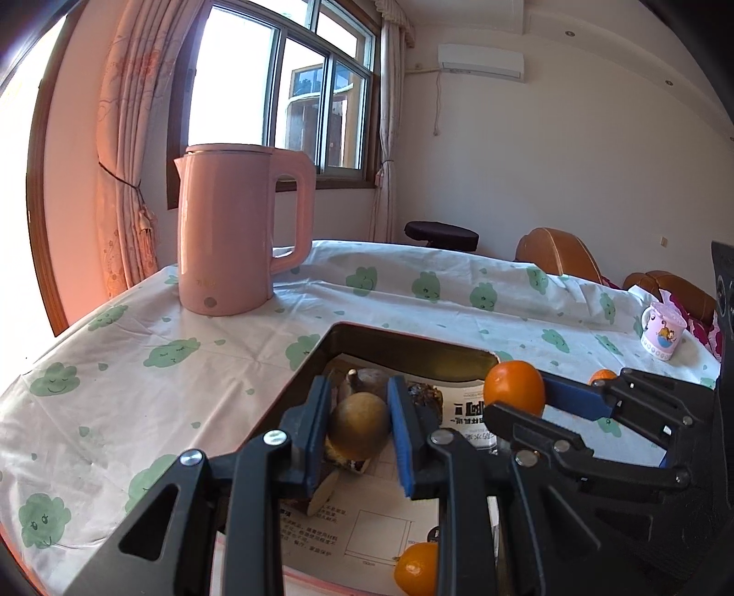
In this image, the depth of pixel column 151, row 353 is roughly 23.6 cm.
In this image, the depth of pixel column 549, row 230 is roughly 126.9 cm.
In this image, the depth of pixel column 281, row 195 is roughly 130.3 cm.
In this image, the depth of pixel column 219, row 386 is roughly 21.6 cm.
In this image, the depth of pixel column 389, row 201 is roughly 221.3 cm.
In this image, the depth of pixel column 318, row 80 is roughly 134.8 cm.
